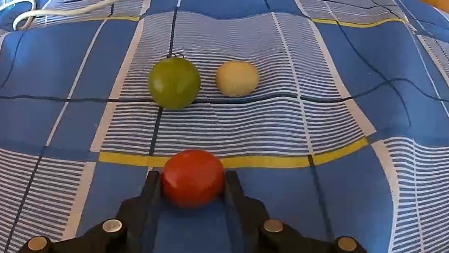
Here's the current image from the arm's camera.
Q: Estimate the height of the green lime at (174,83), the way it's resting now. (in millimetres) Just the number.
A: 24
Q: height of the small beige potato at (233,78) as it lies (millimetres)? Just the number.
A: 16
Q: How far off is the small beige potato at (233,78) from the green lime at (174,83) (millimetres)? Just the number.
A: 38
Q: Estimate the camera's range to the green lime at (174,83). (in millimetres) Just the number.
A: 149
